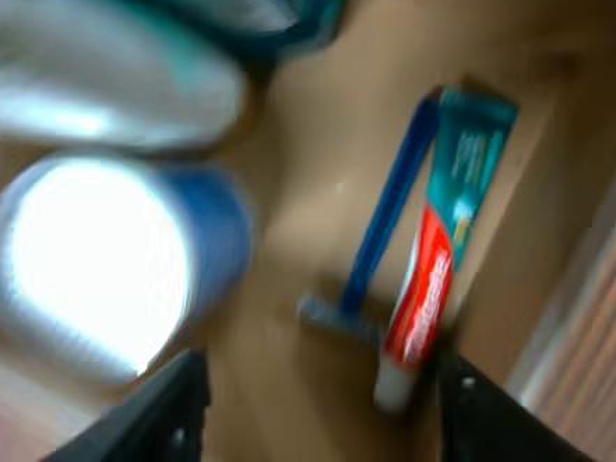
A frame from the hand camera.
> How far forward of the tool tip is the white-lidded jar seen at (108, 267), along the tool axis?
Approximately 2.6 inches.
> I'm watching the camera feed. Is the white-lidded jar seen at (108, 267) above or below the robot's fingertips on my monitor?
The white-lidded jar seen at (108, 267) appears above the robot's fingertips in the camera image.
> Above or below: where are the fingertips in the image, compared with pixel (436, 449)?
The fingertips appear above pixel (436, 449) in the image.
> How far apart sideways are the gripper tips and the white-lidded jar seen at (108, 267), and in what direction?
3.0 inches to the left, roughly.
